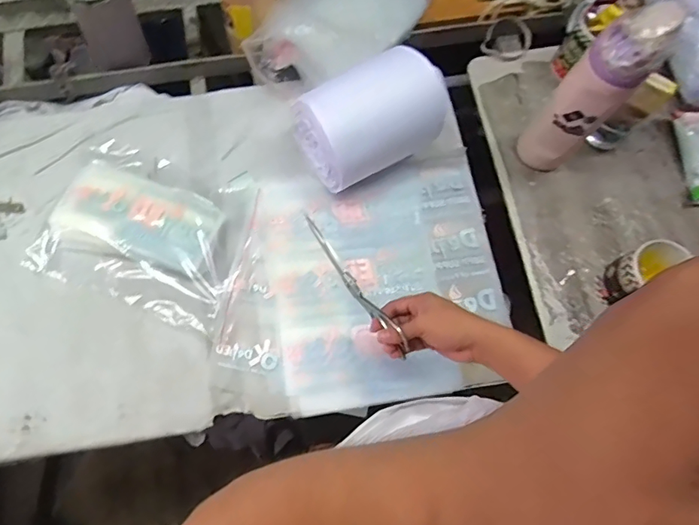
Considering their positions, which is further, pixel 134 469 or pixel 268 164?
pixel 134 469

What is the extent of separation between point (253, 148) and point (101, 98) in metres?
0.317

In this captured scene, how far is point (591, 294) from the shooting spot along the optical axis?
0.782 meters

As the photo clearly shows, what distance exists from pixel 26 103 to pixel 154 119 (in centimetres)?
24.8

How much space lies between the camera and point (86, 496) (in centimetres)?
126.0

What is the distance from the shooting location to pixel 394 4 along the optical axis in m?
0.857

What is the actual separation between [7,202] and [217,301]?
15.97 inches

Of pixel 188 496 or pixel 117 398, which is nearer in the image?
pixel 117 398

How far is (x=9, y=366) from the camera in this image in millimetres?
655

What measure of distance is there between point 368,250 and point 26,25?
77.3cm

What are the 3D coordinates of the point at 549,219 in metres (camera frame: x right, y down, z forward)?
(0.314, -0.066, 0.824)

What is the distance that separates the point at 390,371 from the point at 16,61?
89.5 cm

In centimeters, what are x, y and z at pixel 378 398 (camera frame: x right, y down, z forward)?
(3.9, 19.6, 69.3)

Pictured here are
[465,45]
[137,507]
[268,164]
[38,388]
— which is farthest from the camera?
[137,507]

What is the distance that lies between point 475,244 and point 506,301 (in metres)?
0.100

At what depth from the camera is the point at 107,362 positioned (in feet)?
2.184

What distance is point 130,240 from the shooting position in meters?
0.690

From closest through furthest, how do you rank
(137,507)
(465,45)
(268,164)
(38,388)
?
(38,388) → (268,164) → (465,45) → (137,507)

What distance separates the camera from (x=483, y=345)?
21.61 inches

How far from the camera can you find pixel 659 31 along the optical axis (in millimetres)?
600

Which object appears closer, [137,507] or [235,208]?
[235,208]

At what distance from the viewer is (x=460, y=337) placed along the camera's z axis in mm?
558

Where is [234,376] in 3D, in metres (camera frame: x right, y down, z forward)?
(-0.170, 0.168, 0.681)
